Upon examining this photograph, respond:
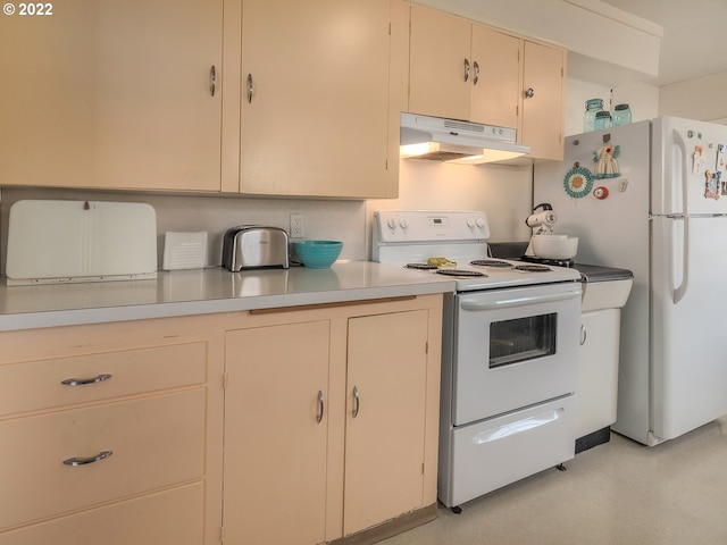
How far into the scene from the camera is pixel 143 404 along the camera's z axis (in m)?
1.14

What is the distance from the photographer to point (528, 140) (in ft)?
7.70

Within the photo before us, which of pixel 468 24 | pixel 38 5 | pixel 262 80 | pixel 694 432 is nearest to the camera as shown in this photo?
pixel 38 5

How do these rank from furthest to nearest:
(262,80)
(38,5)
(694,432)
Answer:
(694,432) → (262,80) → (38,5)

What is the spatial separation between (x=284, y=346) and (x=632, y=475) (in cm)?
183

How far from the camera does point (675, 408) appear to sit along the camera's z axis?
2.25 metres

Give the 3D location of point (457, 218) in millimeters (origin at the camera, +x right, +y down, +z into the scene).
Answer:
(522, -301, 2430)

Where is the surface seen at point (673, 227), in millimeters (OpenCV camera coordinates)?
(1517, -220, 2137)

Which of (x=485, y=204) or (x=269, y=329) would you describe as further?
(x=485, y=204)

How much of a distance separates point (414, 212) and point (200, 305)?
1380mm

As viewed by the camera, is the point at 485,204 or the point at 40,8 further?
the point at 485,204

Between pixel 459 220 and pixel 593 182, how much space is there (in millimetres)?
787

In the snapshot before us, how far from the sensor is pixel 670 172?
214cm

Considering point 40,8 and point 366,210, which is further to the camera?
point 366,210

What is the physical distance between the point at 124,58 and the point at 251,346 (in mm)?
1000

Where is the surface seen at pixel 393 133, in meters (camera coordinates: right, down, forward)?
(0.13, -0.61, 1.91)

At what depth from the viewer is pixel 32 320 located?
99cm

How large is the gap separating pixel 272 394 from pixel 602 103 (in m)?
2.77

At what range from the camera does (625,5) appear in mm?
2525

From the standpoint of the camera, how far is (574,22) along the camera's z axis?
2.43 meters

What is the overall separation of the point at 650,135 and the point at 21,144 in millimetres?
2611

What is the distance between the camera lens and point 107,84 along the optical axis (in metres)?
1.37

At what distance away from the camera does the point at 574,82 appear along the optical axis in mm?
2947
